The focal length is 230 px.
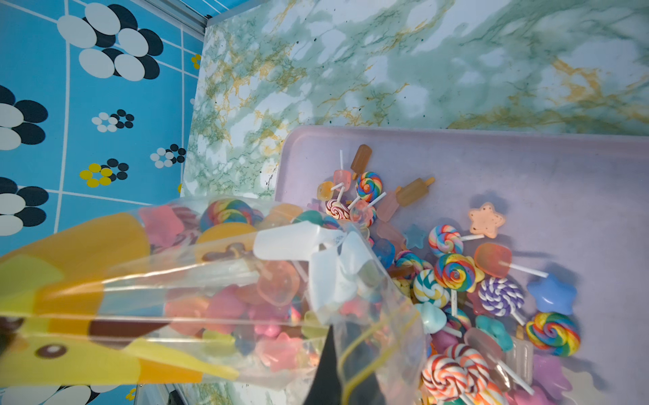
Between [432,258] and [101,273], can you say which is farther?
[432,258]

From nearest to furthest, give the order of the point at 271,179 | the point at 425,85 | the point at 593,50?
the point at 593,50 → the point at 425,85 → the point at 271,179

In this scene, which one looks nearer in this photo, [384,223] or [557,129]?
[557,129]

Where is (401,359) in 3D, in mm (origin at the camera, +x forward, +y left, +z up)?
(90, -25, -60)

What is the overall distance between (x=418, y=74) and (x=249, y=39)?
32.1 cm

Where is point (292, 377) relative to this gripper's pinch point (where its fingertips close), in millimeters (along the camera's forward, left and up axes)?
(7, 21, -25)

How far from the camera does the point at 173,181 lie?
0.577 m

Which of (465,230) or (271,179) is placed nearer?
(465,230)

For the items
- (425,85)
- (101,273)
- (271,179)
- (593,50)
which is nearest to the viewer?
(101,273)

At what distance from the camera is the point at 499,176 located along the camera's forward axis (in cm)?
16.9

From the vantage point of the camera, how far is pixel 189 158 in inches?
19.71

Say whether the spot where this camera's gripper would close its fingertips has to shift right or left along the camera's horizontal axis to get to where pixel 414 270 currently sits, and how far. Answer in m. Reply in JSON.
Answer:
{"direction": "right", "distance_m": 0.059}

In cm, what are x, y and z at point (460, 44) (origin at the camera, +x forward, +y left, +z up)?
(19.4, -10.5, 12.3)

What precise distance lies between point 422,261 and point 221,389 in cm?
40.6

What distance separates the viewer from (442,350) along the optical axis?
0.162 m

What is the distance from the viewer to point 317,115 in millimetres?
284

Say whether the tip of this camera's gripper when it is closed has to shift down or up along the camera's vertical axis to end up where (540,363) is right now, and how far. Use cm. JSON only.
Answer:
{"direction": "down", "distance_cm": 5.2}

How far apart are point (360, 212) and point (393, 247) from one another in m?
0.047

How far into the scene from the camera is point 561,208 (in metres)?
0.149

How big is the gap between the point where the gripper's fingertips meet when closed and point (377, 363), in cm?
2.3

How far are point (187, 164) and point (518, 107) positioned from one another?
0.577 m

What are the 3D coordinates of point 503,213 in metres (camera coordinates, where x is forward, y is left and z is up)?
(0.166, -0.122, -0.010)

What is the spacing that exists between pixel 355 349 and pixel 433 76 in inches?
8.46

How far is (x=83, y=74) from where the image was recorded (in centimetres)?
42.8

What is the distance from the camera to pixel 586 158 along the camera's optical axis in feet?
0.472

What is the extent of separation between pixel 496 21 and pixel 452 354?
239 mm

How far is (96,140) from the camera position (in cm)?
46.0
